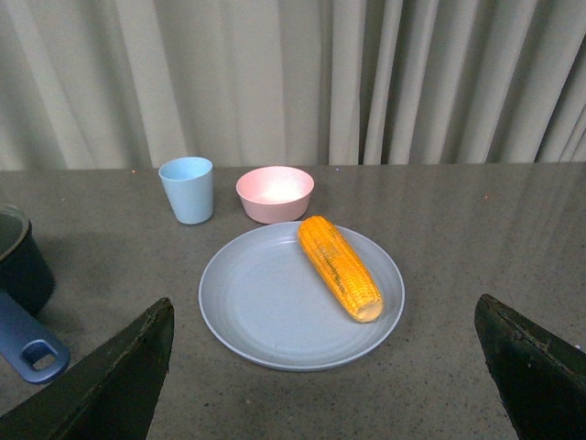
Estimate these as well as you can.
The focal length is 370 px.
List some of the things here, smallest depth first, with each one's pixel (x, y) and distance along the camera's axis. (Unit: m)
1. black pot with blue handle: [27, 281], 0.395 m
2. yellow corn cob: [327, 249], 0.420 m
3. gray plate: [260, 294], 0.422 m
4. light blue cup: [187, 181], 0.499 m
5. pink bowl: [273, 194], 0.608 m
6. gray curtain: [103, 83], 0.645 m

